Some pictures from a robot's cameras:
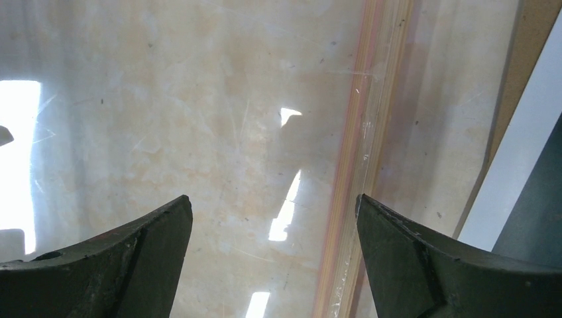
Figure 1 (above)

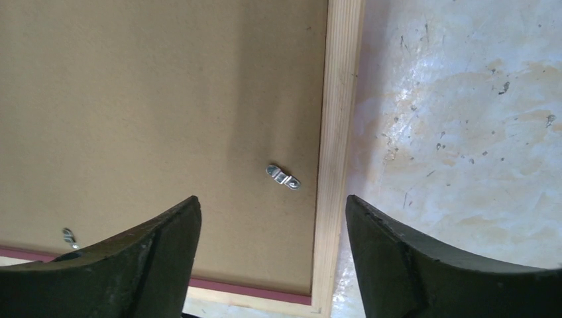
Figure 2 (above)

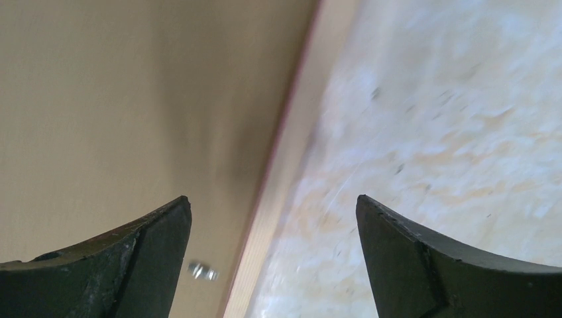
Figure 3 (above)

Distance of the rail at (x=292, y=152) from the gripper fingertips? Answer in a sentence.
Distance from the claw tips to the rail at (x=292, y=152) is estimated at 4.3 cm.

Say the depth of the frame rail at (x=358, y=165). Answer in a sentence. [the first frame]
The frame rail at (x=358, y=165) lies at roughly 17.5 cm from the camera.

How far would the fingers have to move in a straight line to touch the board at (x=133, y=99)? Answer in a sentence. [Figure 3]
The separation between the fingertips and the board at (x=133, y=99) measures 9.5 cm.

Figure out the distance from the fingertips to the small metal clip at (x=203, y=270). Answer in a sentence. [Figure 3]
The small metal clip at (x=203, y=270) lies roughly 10.6 cm from the fingertips.

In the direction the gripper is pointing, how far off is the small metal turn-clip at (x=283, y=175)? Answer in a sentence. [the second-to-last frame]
The forward offset of the small metal turn-clip at (x=283, y=175) from the gripper's fingertips along the approach axis is 3.2 cm.

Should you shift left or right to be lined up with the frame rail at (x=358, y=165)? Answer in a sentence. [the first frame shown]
Aligning the TCP with the frame rail at (x=358, y=165) requires a shift to the right.

